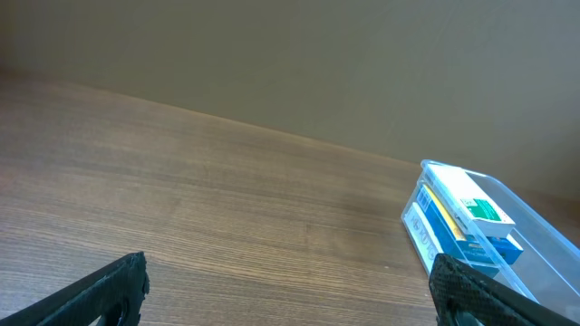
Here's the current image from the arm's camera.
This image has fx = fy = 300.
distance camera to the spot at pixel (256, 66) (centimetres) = 56.3
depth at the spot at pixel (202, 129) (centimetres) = 55.0
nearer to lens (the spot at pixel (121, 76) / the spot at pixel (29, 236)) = spot at pixel (29, 236)
